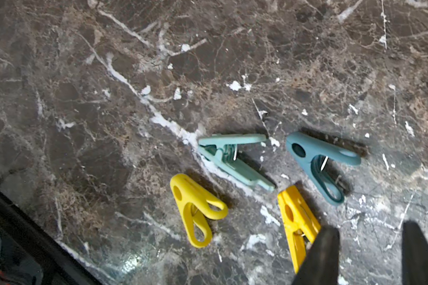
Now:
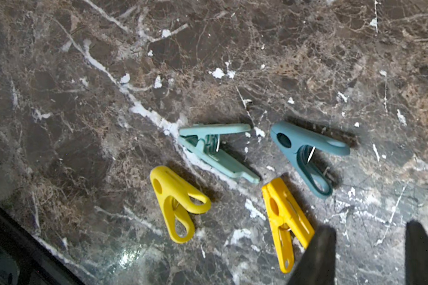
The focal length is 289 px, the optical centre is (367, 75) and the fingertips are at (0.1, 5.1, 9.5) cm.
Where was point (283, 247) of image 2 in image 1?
[297, 252]
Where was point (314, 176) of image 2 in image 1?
[327, 184]
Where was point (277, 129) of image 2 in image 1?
[291, 139]
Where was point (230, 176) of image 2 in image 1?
[247, 183]
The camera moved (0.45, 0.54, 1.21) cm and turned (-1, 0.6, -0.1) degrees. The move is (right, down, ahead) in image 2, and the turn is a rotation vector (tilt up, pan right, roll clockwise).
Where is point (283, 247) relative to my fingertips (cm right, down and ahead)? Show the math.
Same point in image 1: (297, 252)
Lens distortion: small
With the camera's turn undone = (297, 252) rotated by (1, -0.6, 0.1) degrees = (294, 245)
Parallax in x = 294 − 283 = 11 px
Pixels from centre = 294 − 367 = -73 px
Depth = (focal length × move right − pixels from centre × move ahead) / parallax = (289 × 0.45 − (-73) × 1.21) / 11 = (130.05 − (-88.33)) / 11 = 218.38 / 11 = 19.9 cm
Right of the camera ≈ -5.8 cm
Down from the camera ≈ 11.1 cm
Offset = (right, down, depth) − fingertips = (-5.8, 11.1, 19.9) − (0.1, 5.1, 9.5) = (-5.9, 6.0, 10.4) cm
Between the fingers? no
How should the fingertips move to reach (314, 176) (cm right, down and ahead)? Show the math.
Same point in image 1: (327, 184)
Lens distortion: small
With the camera's turn undone = (327, 184) rotated by (1, -0.6, 0.1) degrees = (324, 178)
Parallax in x = 324 − 314 = 10 px
Pixels from centre = 324 − 367 = -43 px
Depth = (focal length × move right − pixels from centre × move ahead) / parallax = (289 × 0.45 − (-43) × 1.21) / 10 = (130.05 − (-52.03)) / 10 = 182.08 / 10 = 18.2 cm
Right of the camera ≈ -3.4 cm
Down from the camera ≈ 5.9 cm
Offset = (right, down, depth) − fingertips = (-3.4, 5.9, 18.2) − (0.1, 5.1, 9.5) = (-3.5, 0.8, 8.7) cm
Between the fingers? no
